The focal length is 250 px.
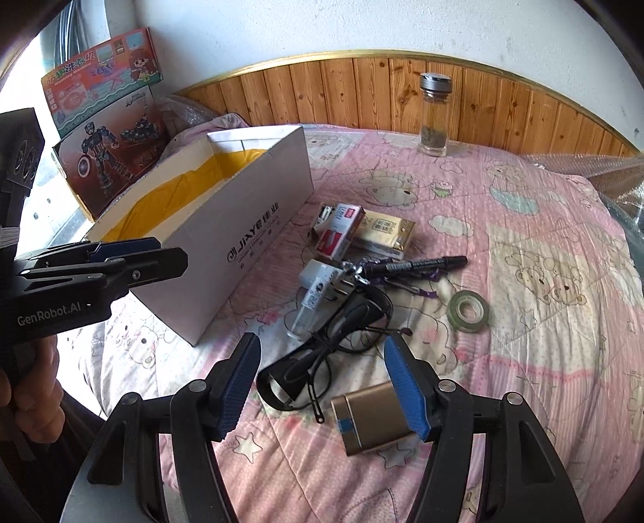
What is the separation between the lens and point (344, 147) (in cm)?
51.8

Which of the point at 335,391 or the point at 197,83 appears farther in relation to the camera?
the point at 197,83

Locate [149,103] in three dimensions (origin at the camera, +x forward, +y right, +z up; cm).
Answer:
(59.4, -64.3, 63.7)

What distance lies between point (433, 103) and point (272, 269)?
1.475 feet

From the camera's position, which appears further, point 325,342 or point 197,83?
point 197,83

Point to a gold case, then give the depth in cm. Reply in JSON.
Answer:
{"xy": [372, 416], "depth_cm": 14.6}

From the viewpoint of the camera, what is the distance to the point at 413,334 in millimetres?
227

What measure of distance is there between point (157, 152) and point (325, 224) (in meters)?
0.856

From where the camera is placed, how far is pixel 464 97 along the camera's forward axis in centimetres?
41.3

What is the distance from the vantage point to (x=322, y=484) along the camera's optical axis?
0.487 feet

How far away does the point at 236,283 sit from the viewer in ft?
0.958

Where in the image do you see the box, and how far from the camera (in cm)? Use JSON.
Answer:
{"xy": [226, 225], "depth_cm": 24.3}

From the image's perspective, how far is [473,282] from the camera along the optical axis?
0.829ft

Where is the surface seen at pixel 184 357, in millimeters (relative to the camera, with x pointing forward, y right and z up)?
(240, -155, -96)

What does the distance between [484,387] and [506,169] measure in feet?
1.624

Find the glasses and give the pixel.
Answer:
(322, 354)

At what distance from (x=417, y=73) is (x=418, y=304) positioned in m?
0.558

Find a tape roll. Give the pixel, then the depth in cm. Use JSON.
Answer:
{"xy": [467, 311], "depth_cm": 22.6}

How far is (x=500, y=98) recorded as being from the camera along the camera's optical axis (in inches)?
14.39

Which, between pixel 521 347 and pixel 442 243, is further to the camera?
pixel 442 243

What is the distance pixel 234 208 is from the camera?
246 millimetres
